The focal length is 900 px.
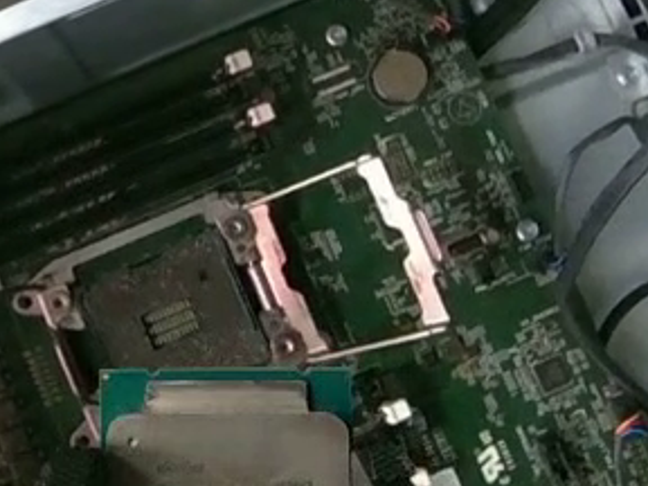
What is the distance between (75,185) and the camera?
322 mm

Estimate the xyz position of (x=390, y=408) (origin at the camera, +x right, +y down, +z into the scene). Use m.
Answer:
(0.022, 0.056, 0.325)

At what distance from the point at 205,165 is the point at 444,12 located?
10.6cm

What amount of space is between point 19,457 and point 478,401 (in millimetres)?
169

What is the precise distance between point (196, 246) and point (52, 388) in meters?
0.074

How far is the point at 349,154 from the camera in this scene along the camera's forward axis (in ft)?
1.108

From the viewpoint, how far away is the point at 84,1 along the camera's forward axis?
7.04 inches

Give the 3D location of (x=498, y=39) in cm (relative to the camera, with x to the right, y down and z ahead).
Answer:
(6.7, -8.0, 35.6)

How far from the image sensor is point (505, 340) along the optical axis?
0.349m

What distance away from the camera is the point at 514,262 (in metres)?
0.348

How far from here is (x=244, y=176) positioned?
1.090 feet

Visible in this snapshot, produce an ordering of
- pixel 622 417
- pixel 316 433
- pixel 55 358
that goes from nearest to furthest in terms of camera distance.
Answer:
pixel 316 433 < pixel 55 358 < pixel 622 417

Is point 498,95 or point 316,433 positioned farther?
point 498,95

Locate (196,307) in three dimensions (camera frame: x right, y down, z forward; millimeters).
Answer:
(-47, 23, 329)

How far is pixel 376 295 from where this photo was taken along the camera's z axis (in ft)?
1.118

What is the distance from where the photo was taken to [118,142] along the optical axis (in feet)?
1.062

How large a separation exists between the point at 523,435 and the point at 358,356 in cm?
6.6

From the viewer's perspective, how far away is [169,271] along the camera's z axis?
0.327 meters

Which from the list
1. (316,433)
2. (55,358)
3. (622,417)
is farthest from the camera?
(622,417)

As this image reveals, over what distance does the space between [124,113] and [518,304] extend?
0.162 meters

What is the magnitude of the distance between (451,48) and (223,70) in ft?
0.285

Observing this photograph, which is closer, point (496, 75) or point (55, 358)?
point (55, 358)
